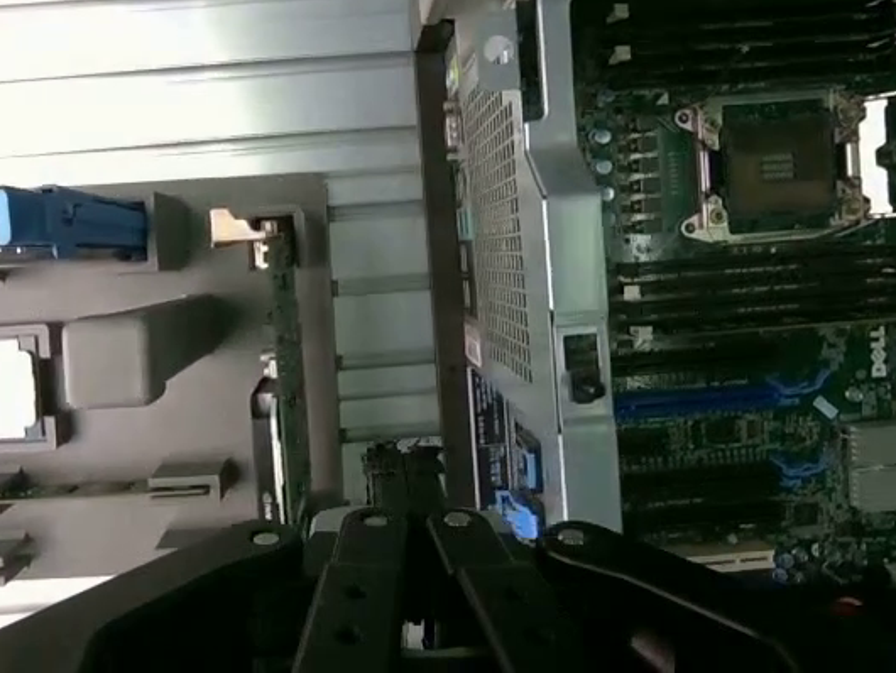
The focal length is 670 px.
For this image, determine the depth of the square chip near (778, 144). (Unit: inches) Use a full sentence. Seen from the camera, the square chip near (778, 144) lies at a depth of 13.2 inches.
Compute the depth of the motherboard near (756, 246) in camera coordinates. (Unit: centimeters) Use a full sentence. Relative to the camera, the motherboard near (756, 246) sits at a depth of 33.9 centimeters.
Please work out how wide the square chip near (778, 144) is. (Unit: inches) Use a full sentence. The width across the square chip near (778, 144) works out to 2.3 inches.
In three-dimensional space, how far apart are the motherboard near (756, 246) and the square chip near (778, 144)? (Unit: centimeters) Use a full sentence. The square chip near (778, 144) lies at a distance from the motherboard near (756, 246) of about 5.3 centimeters.
